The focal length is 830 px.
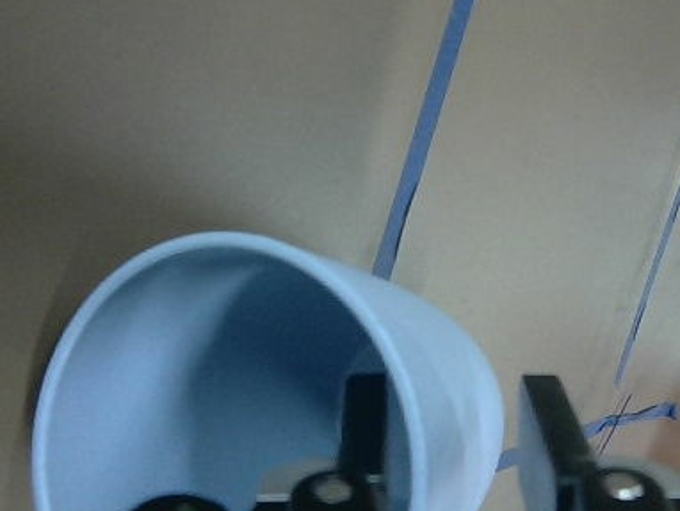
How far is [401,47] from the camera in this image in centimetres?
23.3

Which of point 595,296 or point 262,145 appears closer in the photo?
point 262,145

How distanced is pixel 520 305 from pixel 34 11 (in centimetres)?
23.4

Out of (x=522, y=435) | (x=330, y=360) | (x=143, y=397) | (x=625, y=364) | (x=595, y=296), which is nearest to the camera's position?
(x=522, y=435)

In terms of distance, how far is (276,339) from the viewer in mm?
219

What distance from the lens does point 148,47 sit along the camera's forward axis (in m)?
0.173

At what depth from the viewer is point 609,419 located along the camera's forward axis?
1.504 feet

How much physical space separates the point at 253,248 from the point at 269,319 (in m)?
0.052

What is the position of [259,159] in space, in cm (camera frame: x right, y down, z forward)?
(-2.0, -2.4, 20.5)

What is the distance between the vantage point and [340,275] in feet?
0.526

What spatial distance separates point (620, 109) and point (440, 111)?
135mm

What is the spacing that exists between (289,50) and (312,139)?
0.026 metres

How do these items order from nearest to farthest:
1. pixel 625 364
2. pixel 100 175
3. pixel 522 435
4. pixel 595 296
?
pixel 522 435
pixel 100 175
pixel 595 296
pixel 625 364

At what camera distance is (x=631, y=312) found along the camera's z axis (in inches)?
17.17

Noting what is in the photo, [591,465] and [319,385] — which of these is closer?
[591,465]

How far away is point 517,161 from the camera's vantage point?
11.86 inches

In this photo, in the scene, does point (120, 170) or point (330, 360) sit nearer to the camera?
point (120, 170)

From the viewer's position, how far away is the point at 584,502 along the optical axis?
0.106 meters

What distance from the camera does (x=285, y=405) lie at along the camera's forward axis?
0.752ft

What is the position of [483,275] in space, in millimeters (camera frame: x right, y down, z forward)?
(54, 7, 306)

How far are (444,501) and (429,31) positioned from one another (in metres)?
0.139

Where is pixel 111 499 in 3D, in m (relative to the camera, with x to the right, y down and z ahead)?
(-0.050, 0.053, 0.186)

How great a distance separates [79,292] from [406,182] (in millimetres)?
112
